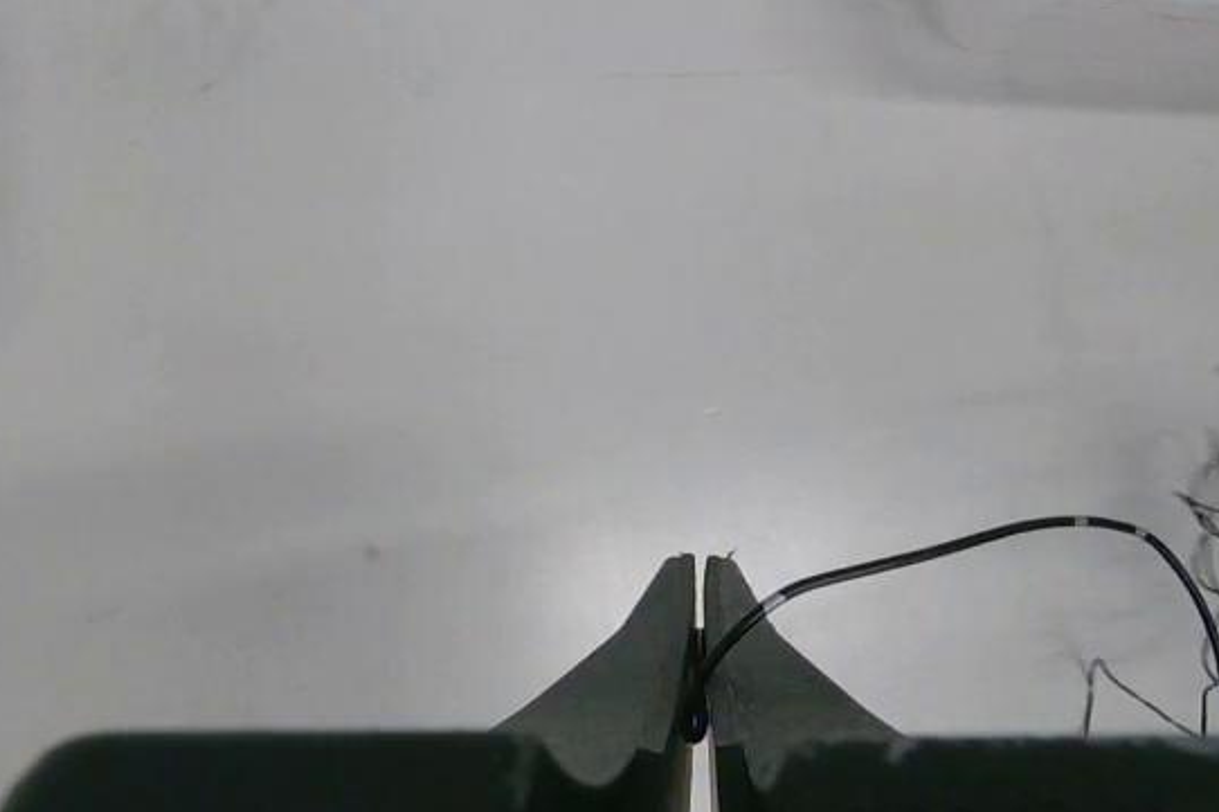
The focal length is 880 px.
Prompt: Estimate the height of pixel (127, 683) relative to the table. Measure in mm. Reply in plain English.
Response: It's 0 millimeters up.

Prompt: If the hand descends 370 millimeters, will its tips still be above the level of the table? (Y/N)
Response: N

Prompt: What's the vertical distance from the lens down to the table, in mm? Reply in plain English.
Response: The camera is at 328 millimeters.

